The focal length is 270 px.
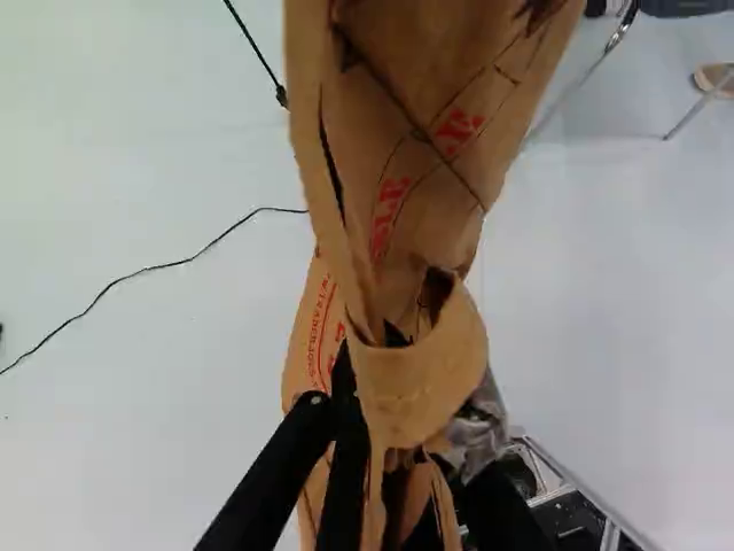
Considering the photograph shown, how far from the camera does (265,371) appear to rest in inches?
32.47

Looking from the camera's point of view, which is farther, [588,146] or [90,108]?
[90,108]

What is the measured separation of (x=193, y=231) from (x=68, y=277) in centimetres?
47.4

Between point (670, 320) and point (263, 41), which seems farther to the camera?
point (263, 41)

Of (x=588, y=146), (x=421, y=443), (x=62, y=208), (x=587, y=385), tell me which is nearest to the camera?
(x=421, y=443)

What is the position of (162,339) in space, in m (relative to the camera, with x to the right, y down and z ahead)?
(-0.677, 0.172, 0.862)

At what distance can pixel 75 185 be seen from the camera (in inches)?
38.10

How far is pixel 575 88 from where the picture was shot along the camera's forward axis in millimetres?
894

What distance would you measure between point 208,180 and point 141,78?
54.1 centimetres

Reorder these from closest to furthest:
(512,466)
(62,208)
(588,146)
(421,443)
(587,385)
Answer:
(421,443) → (512,466) → (587,385) → (588,146) → (62,208)

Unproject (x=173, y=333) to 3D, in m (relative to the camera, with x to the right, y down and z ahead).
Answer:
(-0.640, 0.153, 0.862)

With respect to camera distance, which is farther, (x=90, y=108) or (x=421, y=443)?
(x=90, y=108)

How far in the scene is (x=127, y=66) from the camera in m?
1.030

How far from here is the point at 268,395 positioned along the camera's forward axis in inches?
32.02

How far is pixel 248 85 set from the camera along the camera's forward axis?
97.8 centimetres

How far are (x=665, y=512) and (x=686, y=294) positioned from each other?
0.609 m

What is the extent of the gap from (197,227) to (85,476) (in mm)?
854

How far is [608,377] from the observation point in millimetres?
756

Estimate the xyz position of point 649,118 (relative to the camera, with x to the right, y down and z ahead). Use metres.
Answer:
(0.900, -0.545, 0.863)

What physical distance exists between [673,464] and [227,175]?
159.7 centimetres

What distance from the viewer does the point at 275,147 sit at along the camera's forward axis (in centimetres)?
93.4

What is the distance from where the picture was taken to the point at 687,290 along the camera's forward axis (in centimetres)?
77.6

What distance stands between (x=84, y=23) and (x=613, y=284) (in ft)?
7.418
